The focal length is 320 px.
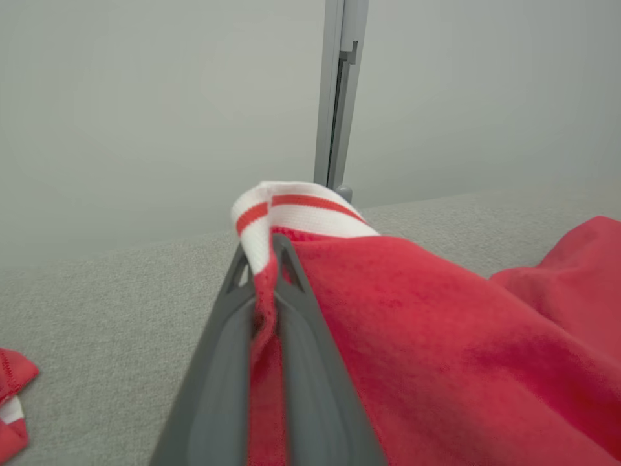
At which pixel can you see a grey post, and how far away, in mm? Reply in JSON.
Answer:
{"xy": [338, 98], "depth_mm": 555}

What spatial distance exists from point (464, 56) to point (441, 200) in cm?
34.3

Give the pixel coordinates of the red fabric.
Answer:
(442, 336)

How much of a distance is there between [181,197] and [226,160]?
4.24 inches

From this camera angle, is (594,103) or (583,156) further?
(583,156)

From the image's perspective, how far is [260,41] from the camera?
44.9cm

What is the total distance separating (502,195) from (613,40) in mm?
539

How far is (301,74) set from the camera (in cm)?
49.7

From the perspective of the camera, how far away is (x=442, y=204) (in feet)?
1.242

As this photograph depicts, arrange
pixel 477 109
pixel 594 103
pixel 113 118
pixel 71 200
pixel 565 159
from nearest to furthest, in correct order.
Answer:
pixel 113 118 < pixel 71 200 < pixel 477 109 < pixel 594 103 < pixel 565 159

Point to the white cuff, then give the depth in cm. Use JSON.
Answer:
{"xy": [299, 207], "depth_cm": 10.3}

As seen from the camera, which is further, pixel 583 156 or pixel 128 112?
pixel 583 156

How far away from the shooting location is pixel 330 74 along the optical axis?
515mm

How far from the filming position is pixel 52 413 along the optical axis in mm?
158

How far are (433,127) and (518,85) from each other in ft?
0.596

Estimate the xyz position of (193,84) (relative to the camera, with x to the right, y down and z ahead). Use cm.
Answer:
(-17.5, -22.3, 45.1)

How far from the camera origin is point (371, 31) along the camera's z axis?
1.620 feet

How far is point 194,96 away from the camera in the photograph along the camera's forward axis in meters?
0.461

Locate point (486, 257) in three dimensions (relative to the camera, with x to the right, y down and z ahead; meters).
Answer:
(0.149, 0.021, 0.286)

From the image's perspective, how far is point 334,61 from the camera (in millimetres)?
505
